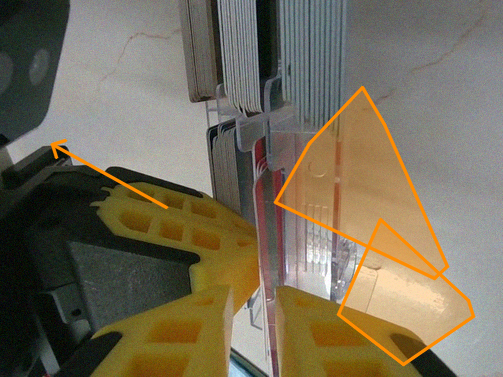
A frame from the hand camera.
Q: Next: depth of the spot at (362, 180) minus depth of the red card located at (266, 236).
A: Roughly 0.067 metres.
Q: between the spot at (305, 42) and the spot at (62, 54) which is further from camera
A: The spot at (62, 54) is further.
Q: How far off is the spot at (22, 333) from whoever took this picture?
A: Depth: 0.092 metres.
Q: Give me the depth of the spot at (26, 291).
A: Looks like 0.089 metres.
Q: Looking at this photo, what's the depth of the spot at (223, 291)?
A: Its depth is about 0.084 metres.
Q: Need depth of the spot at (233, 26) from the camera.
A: Approximately 0.080 metres.
